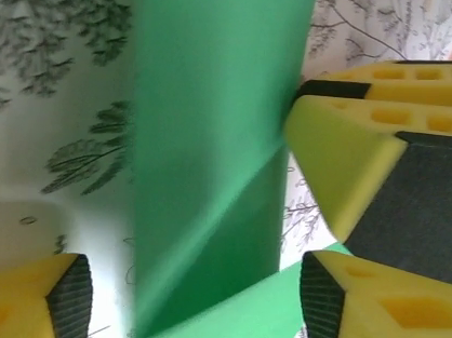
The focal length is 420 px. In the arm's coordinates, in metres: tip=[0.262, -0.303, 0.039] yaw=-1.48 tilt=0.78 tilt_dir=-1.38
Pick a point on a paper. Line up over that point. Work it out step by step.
Paper: at (215, 72)
Going straight down, the gripper lands at: (130, 225)
Offset right in the image: about 0.027 m
Offset up in the image: about 0.036 m
Image right, in the arm's axes = (cos(yaw), sin(yaw)) = (cos(-1.48), sin(-1.48)) = (0.091, -0.996)
Image up, in the arm's axes = (-sin(yaw), cos(yaw)) = (0.996, 0.091)
Move = offset right * image right + offset up * image up = 0.027 * (0.091, -0.996) + 0.036 * (0.996, 0.091) = (0.038, -0.024) m
New position = tip + move = (0.262, -0.303) + (0.038, -0.024) = (0.300, -0.327) m
Length of the move = sqrt(0.038^2 + (-0.024)^2) = 0.045 m
Lined up to begin with (within 0.02 m)? 0.045 >= 0.02, so no
